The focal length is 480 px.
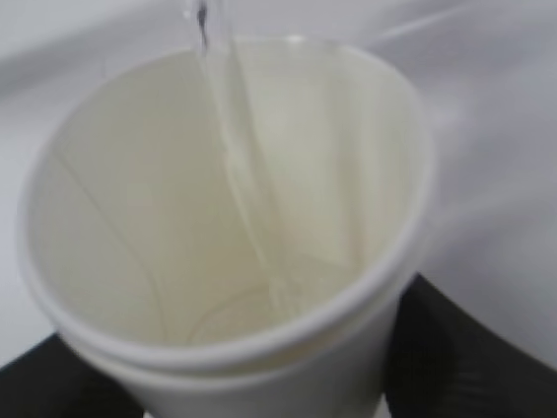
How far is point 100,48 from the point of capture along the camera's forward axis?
1.252 feet

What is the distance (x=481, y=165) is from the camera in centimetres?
22.1

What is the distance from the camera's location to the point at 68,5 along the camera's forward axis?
1.486 feet

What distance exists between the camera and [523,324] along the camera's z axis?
0.566ft

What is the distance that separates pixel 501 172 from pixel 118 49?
294 mm

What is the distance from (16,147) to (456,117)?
0.277 metres

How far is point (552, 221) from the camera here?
0.637 feet

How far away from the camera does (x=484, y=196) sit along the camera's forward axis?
0.688ft

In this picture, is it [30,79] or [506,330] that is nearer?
[506,330]

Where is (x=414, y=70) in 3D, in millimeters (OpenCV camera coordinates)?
(78, -79, 275)

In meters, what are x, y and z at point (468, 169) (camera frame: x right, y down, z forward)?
(0.086, -0.018, 0.221)

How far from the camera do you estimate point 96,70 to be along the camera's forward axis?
36.2cm

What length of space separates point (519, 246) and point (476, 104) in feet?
0.285

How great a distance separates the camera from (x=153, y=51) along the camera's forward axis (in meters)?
0.358

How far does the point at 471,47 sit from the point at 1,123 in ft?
1.048

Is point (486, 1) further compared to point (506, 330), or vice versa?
point (486, 1)

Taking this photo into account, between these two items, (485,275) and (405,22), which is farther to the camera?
(405,22)
